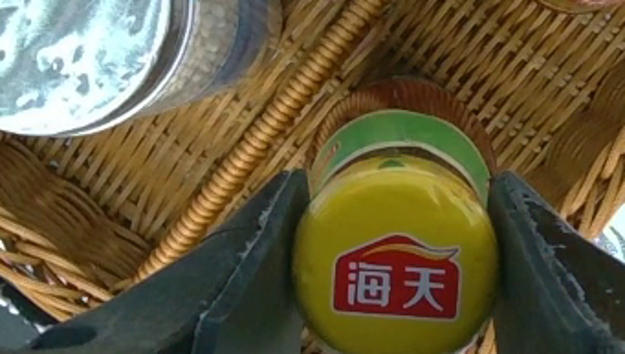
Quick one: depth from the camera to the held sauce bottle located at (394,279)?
121 millimetres

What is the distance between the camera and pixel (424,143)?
134 millimetres

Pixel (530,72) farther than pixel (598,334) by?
232 millimetres

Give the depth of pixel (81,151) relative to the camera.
327 millimetres

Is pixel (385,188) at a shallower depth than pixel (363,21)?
yep

